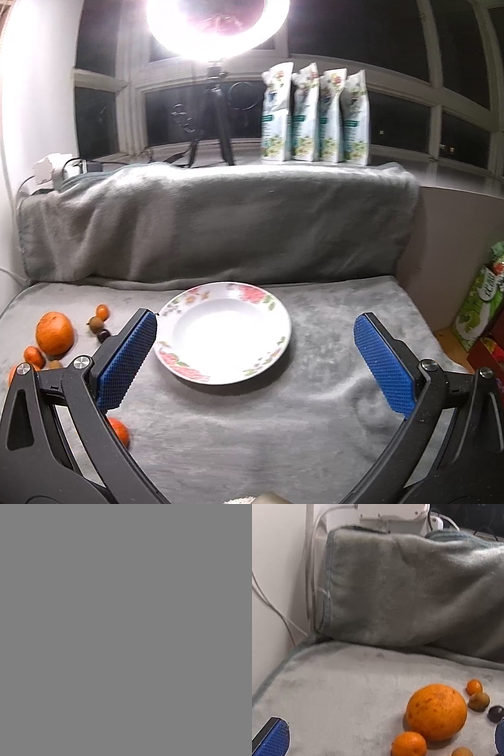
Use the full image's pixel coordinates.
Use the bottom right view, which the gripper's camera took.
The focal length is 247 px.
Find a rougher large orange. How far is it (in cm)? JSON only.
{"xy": [436, 712], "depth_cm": 26.2}
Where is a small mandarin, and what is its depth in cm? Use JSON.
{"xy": [409, 748], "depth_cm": 24.0}
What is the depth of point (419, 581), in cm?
38.2
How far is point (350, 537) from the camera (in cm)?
37.8
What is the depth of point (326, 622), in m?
0.39
